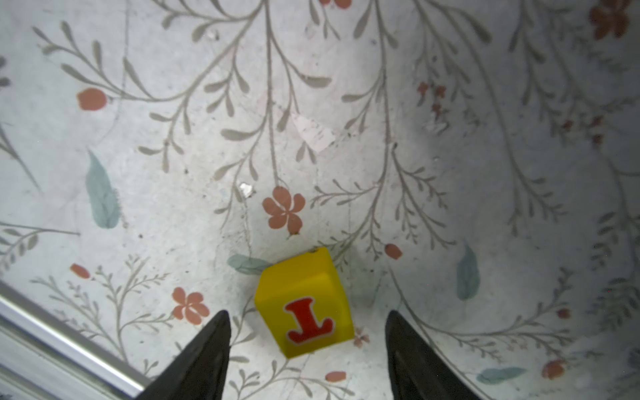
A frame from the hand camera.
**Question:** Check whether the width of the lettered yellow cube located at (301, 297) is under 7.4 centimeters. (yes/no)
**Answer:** yes

